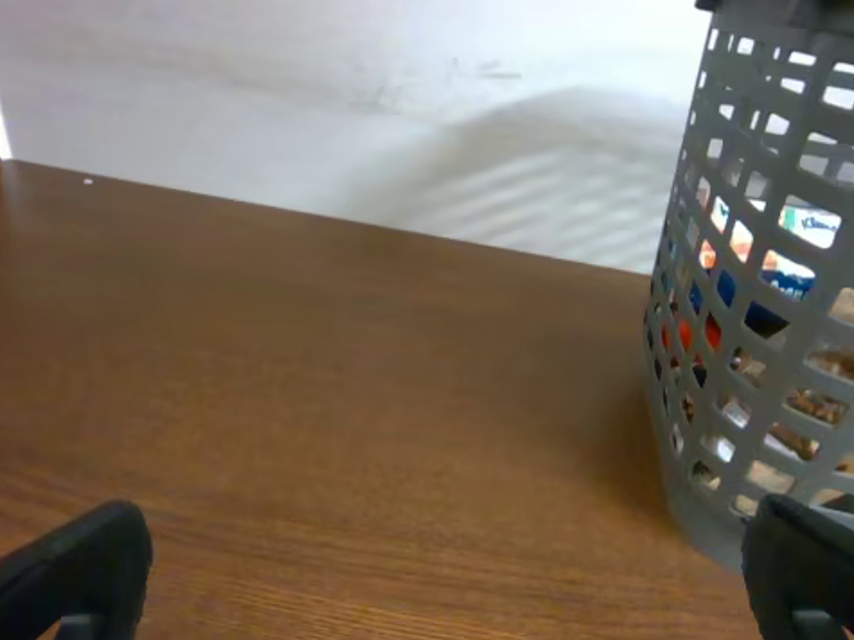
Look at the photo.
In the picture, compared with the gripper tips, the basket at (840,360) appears higher.
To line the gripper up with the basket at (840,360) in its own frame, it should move 15.0 cm right and 4.2 cm down.
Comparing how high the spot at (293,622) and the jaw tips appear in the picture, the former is lower.
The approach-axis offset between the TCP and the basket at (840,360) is 13.0 cm.
